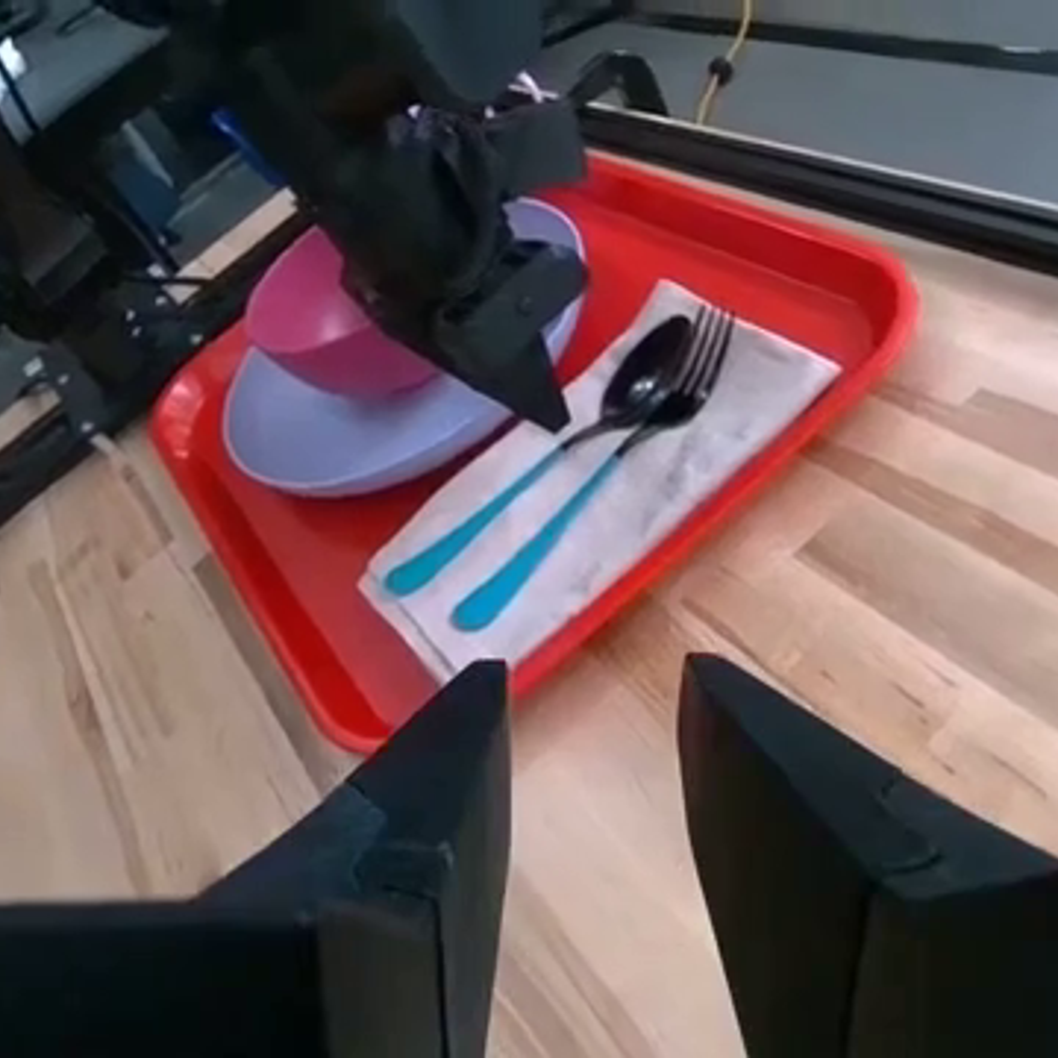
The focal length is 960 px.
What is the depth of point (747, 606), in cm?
40.1
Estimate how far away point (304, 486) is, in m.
0.520
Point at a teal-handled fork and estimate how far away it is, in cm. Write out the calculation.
Location: (700, 368)
Edge pixels: (473, 629), (734, 331)
Apparent span = √((734 − 473)² + (629 − 331)²) = 396 px
Actual span ≈ 19.8 cm
Distance = focal length × actual span / apparent span = 960 × 19.8 / 396 = 48.0 cm
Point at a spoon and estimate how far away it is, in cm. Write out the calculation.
Location: (636, 395)
Edge pixels: (413, 592), (689, 337)
Apparent span = √((689 − 413)² + (592 − 337)²) = 376 px
Actual span ≈ 19.0 cm
Distance = focal length × actual span / apparent span = 960 × 19.0 / 376 = 48.5 cm
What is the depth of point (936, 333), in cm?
44.5
